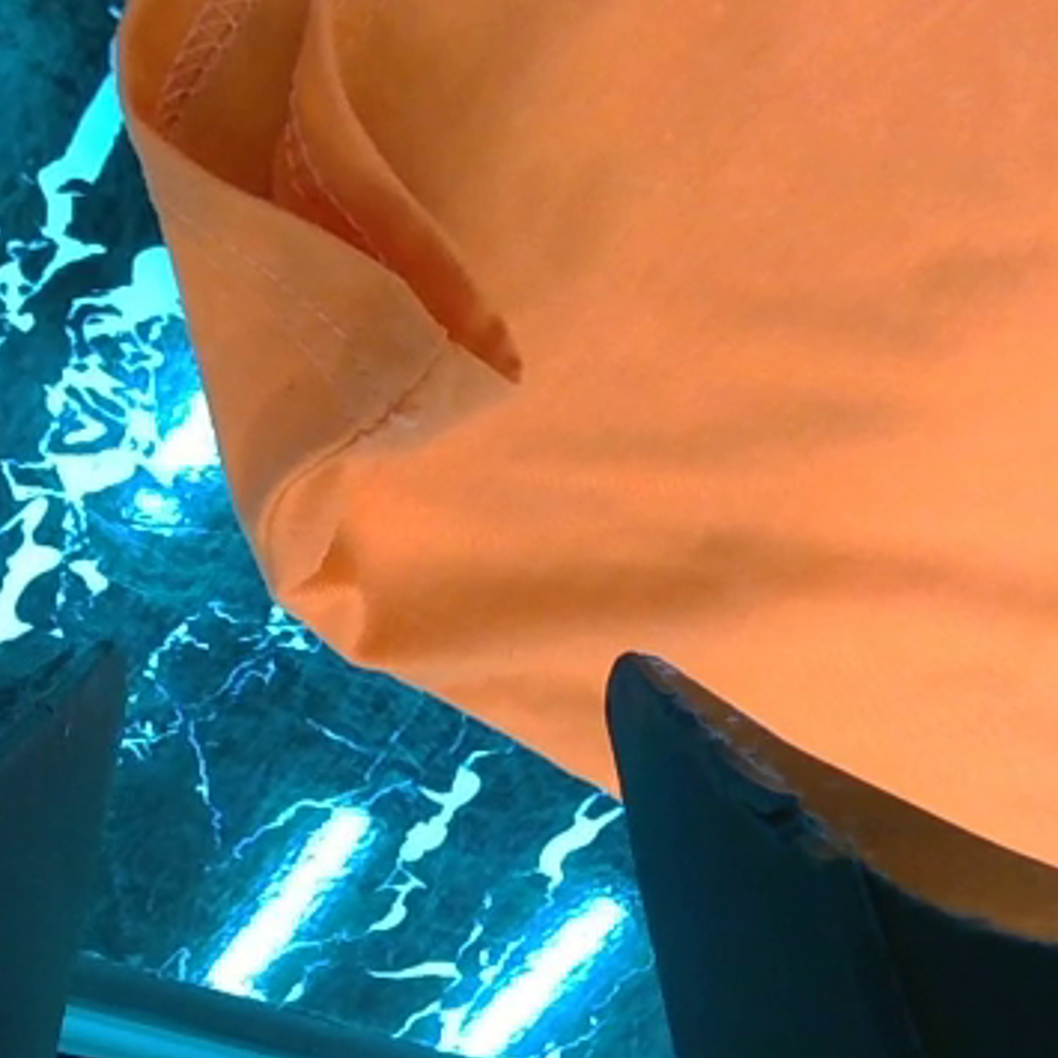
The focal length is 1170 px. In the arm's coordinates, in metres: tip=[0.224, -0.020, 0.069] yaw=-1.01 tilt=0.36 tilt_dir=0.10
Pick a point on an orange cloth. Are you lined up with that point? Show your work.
Orange cloth: pixel (749, 230)
Where the gripper would land: (330, 527)
Gap right in the picture ≈ 0.072 m
Gap up in the picture ≈ 0.037 m
Picture right, in the arm's axes = (cos(yaw), sin(yaw)) = (cos(-1.01), sin(-1.01)) = (0.532, -0.847)
Picture up, in the arm's axes = (-sin(yaw), cos(yaw)) = (0.847, 0.532)
Move = gap right × picture right + gap up × picture up = 0.072 × (0.532, -0.847) + 0.037 × (0.847, 0.532) = (0.070, -0.041) m
New position = tip + move = (0.224, -0.020) + (0.070, -0.041) = (0.294, -0.061) m
Length of the move = √(0.070² + (-0.041)²) = 0.081 m
Lined up (within 0.02 m)? 0.081 ≥ 0.02, so no
